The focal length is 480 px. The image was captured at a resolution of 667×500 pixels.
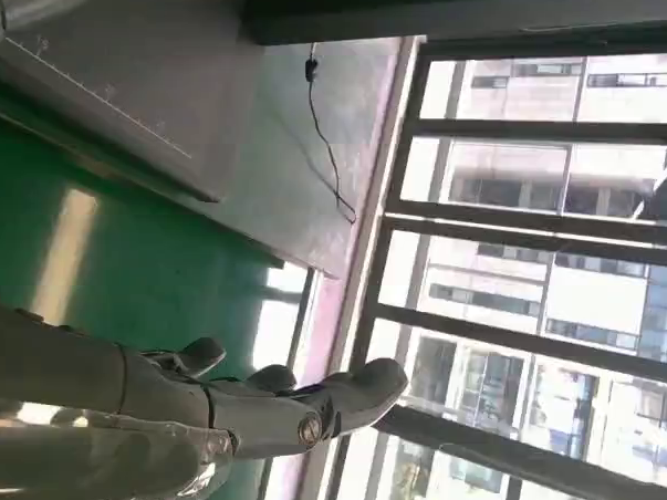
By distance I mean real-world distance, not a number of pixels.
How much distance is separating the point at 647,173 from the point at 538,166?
499 millimetres

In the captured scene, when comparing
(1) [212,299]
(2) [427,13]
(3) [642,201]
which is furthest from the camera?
(3) [642,201]

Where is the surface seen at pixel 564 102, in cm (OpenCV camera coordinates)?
(122.3, -79.0, 270.0)

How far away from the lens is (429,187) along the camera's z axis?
2.98 m

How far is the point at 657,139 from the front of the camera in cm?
256.6

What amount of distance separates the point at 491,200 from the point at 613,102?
75.5cm

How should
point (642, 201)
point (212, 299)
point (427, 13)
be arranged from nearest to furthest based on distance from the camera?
point (427, 13)
point (212, 299)
point (642, 201)

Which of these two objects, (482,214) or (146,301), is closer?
(146,301)

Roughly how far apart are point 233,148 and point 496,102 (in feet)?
8.82

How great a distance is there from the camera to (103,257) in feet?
1.31

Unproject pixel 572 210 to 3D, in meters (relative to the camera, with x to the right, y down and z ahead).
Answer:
(1.276, -0.212, 2.730)

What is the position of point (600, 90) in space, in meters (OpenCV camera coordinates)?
(1.373, -0.832, 2.644)

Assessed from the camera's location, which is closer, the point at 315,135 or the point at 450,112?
the point at 315,135

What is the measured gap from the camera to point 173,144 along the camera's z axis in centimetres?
36.1

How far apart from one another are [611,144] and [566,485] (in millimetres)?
1692

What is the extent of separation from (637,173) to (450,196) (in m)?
0.92

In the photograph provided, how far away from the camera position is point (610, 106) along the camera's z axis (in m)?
2.63

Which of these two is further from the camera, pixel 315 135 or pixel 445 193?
pixel 445 193

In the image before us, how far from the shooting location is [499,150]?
2831 millimetres

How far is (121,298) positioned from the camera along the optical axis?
1.399ft

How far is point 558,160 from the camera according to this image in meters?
2.73

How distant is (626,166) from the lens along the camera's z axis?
2629mm

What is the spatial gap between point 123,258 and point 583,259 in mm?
2731
